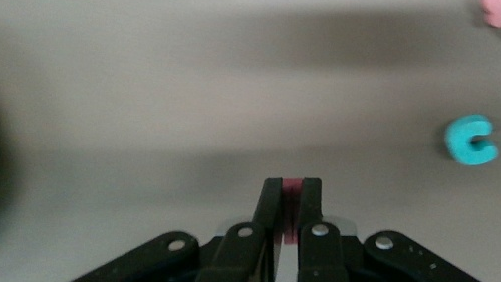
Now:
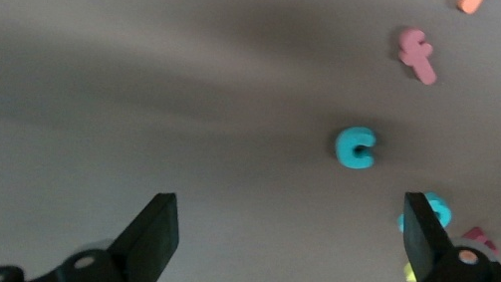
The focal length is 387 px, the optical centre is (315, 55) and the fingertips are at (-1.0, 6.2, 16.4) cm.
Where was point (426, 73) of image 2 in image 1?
out of view
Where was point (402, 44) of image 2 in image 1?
[485, 5]
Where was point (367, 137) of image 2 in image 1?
[480, 124]
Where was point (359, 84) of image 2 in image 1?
[448, 66]
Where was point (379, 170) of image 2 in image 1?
out of view
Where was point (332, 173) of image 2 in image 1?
[454, 177]
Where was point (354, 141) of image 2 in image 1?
[467, 133]
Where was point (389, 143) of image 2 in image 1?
out of view
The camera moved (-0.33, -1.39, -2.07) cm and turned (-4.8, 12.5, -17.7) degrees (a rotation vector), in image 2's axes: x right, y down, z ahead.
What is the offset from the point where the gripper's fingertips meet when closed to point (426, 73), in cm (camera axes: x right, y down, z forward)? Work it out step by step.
Same point in image 1: out of view, so can't triangulate
Depth ≈ 21.5 cm
Right of the camera = (x - centre x) · depth / focal length = (426 - 315) · 21.5 / 387 = 6.2 cm
Down from the camera = (y - centre y) · depth / focal length = (73 - 55) · 21.5 / 387 = 1.0 cm
From the fingertips = (right, down, depth) - fingertips = (6.2, 1.0, 21.5) - (-1.0, 6.2, 16.4) = (7.2, -5.2, 5.1) cm
Between the fingers? no
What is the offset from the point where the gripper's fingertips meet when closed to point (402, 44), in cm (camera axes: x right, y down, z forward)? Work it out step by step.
Same point in image 1: (485, 5)
Lens distortion: small
With the camera's turn undone = (485, 5) rotated by (4.8, -12.5, 17.7) degrees = (405, 15)
Shift in y = 15 - 44 = -29 px
Pixels from centre = 15 - 55 = -40 px
Depth = (focal length · move down - pixels from centre · move ahead) / shift = (387 · (-1.39) - (-40) · (-2.07)) / (-29) = (-537.93 - 82.8) / (-29) = -620.73 / (-29) = 21.4 cm
Right of the camera = (x - centre x) · depth / focal length = (402 - 315) · 21.4 / 387 = 4.8 cm
Down from the camera = (y - centre y) · depth / focal length = (44 - 55) · 21.4 / 387 = -0.6 cm
From the fingertips = (right, down, depth) - fingertips = (4.8, -0.6, 21.4) - (-1.0, 6.2, 16.4) = (5.8, -6.8, 5.0) cm
Between the fingers? no
